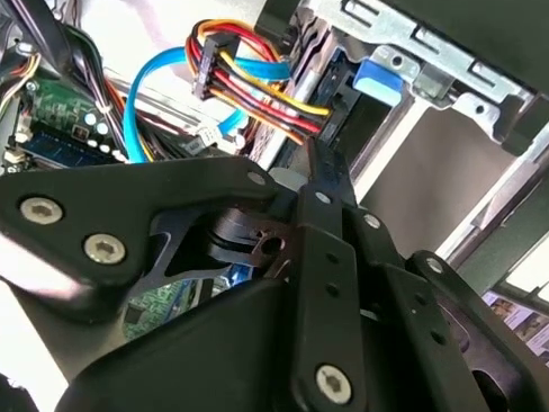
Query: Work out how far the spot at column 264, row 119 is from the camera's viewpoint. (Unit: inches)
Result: 6 in
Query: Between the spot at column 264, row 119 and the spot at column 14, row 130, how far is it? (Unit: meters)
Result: 0.24 m
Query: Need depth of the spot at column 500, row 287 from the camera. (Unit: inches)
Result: 16 in
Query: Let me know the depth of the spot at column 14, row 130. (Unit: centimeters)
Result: 31 cm
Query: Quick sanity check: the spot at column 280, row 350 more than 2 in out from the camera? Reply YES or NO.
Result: YES
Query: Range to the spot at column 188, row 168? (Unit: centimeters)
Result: 10 cm
